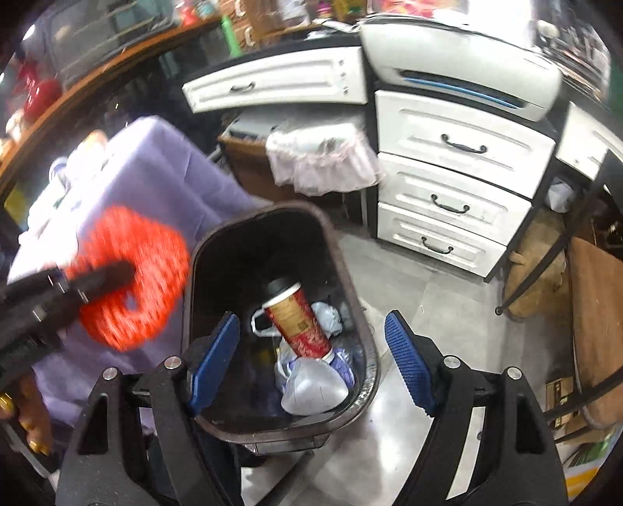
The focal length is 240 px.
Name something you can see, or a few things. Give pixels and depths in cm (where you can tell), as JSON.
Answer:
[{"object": "blurred orange ring", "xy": [132, 280]}, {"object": "bin", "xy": [351, 288], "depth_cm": 24.6}, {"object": "black lid", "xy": [281, 286], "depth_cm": 40.2}]

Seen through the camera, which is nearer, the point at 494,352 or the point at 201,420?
the point at 201,420

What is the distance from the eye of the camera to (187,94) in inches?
29.58

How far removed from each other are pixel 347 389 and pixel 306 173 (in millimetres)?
610

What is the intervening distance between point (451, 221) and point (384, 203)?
211 millimetres

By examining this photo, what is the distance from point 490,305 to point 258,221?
0.815m

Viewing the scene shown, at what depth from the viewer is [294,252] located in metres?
0.408

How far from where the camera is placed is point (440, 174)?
1.679 feet

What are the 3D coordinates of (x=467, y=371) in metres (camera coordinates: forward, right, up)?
(0.062, 0.054, -0.042)

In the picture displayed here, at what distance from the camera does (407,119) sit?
18.07 inches

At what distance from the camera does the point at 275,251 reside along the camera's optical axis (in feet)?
1.330

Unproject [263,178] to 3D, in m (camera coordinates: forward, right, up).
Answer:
(1.008, -0.215, 0.324)

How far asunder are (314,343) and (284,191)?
0.754 metres

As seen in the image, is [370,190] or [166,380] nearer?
[166,380]

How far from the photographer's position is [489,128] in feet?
1.146

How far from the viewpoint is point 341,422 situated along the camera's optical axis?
6.59 inches

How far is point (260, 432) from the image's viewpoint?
0.566ft

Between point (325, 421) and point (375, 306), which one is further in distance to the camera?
point (375, 306)
